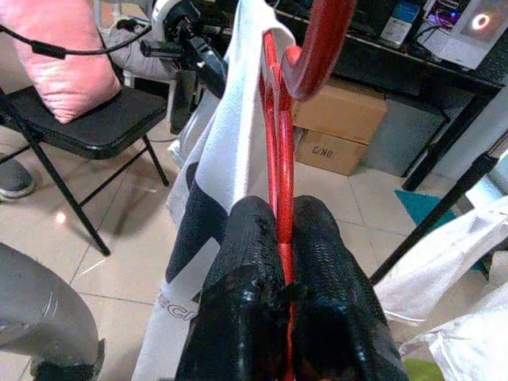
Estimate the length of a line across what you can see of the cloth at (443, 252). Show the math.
True size ≈ 8.2 cm
Edge pixels: (426, 236), (464, 273)
Apparent size = √((464 - 426)² + (273 - 236)²) = 53 px
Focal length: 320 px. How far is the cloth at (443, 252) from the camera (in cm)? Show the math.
Depth = focal length × true size / apparent size = 320 × 8.2 / 53 = 49.5 cm
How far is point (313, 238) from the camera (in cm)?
7.3
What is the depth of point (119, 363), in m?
0.811
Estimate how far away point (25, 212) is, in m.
1.075
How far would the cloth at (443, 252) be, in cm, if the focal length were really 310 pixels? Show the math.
Depth = focal length × true size / apparent size = 310 × 8.2 / 53 = 48.0 cm
